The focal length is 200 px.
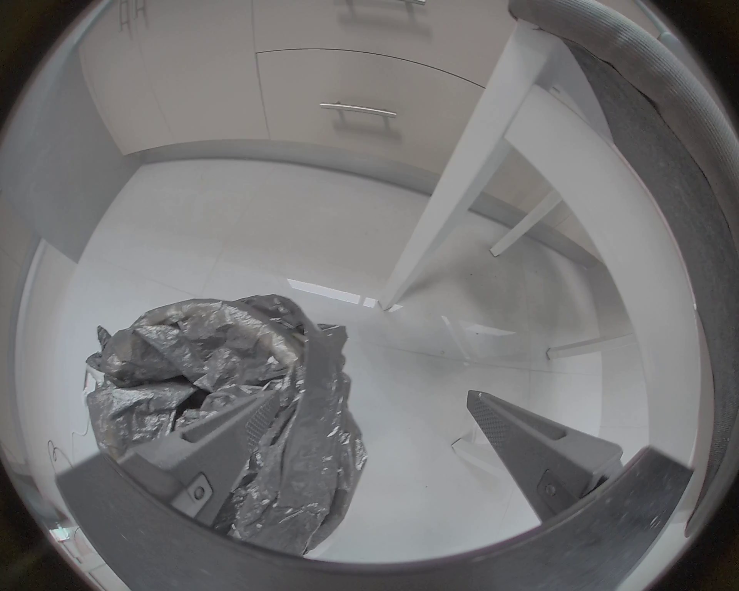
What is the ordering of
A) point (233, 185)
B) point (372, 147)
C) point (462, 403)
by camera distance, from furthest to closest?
point (233, 185) → point (372, 147) → point (462, 403)

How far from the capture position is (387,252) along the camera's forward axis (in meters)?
0.460

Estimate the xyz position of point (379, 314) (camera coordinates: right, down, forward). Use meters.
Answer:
(0.020, 0.039, 0.403)

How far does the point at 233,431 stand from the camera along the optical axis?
0.052m

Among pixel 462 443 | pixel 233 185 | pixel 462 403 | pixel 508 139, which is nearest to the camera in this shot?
pixel 508 139

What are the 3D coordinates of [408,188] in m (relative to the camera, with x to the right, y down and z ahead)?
(0.121, -0.325, 0.555)

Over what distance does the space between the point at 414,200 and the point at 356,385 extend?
506 mm

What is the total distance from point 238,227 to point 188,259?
5.91 inches

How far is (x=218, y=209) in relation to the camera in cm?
43.6

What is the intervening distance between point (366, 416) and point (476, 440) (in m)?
0.249

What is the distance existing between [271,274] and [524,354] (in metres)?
0.639

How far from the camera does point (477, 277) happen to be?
475mm

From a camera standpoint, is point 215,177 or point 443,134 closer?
point 443,134

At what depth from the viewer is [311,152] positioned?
491mm

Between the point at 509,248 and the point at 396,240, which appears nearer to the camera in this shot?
the point at 396,240

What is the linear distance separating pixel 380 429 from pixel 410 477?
124mm

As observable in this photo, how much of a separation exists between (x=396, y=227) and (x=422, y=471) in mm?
550

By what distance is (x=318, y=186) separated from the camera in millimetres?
505

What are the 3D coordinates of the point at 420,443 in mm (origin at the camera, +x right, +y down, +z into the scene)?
(100, 287, 324)

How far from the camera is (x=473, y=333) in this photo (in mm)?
420

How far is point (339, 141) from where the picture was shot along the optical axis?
1.313 feet

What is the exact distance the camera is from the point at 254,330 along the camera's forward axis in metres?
0.129
